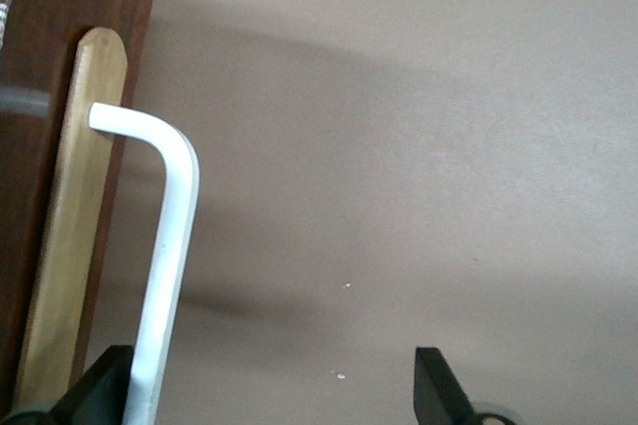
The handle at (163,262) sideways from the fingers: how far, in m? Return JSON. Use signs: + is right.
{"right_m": -0.030}

